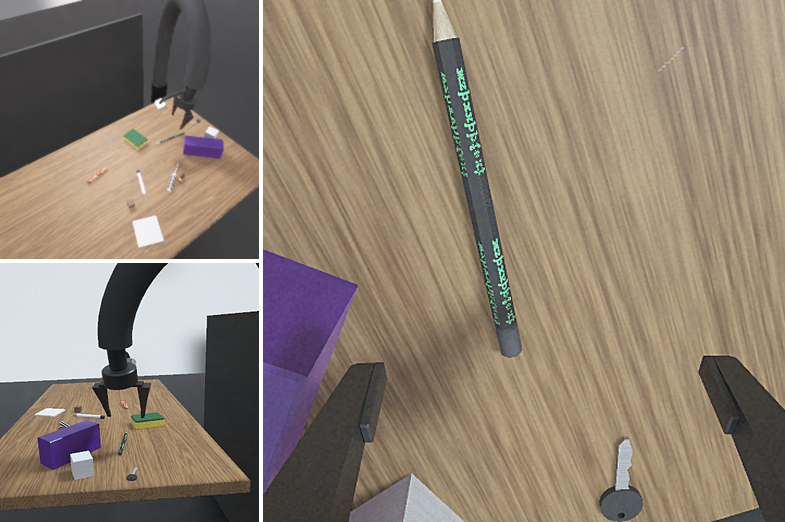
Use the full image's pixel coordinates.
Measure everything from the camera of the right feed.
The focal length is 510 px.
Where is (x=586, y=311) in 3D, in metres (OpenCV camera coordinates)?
(0.026, 0.022, 0.218)

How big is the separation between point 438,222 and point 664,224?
9.0 centimetres

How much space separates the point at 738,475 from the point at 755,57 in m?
0.197

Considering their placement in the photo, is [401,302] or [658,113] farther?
[401,302]

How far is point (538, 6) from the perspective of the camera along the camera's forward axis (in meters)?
0.172

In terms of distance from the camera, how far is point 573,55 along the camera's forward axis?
179mm

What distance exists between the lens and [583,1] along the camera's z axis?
0.173m

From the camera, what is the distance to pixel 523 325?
21.8 centimetres

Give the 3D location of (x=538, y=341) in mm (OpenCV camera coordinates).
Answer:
(6, 35, 221)

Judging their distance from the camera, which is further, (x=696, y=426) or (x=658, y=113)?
(x=696, y=426)

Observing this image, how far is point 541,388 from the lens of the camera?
0.231 m

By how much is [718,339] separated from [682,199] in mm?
68

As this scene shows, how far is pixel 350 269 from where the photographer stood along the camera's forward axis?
0.203 meters

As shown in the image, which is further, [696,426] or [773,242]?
[696,426]

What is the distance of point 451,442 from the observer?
0.239 meters

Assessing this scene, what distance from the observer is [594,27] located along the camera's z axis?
0.578 feet

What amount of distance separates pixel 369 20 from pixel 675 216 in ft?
0.439
